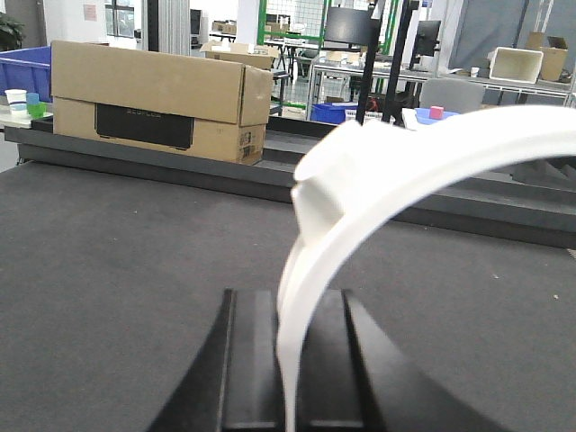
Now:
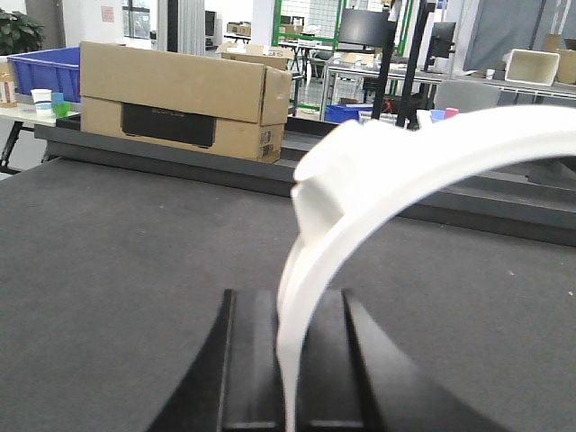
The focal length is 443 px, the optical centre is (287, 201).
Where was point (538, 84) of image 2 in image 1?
[522, 81]
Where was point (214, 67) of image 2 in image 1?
[191, 66]
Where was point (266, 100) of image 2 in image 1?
[246, 100]
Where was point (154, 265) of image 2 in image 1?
[125, 274]
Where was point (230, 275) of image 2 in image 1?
[206, 284]
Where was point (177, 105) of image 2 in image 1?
[153, 106]
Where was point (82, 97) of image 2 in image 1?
[54, 98]
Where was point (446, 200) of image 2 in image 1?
[431, 201]
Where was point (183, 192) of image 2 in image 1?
[159, 195]
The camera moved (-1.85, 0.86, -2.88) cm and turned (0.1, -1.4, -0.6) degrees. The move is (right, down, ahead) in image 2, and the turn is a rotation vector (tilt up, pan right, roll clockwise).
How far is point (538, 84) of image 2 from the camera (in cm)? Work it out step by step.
In image 1: (522, 81)
Lens distortion: small
Corrected for the turn = (522, 81) rotated by (-0.1, 1.4, 0.6) degrees = (537, 83)
Shift in x = 537 - 538 = -1 px, too small to triangulate
Depth by eye ≈ 341.9 cm
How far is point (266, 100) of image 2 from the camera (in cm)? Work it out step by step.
In image 1: (246, 100)
Lens distortion: small
Corrected for the turn = (246, 100) rotated by (-0.1, 1.4, 0.6) degrees = (258, 101)
Shift in x = 258 - 266 = -8 px, too small to triangulate
Depth by eye ≈ 103.5 cm
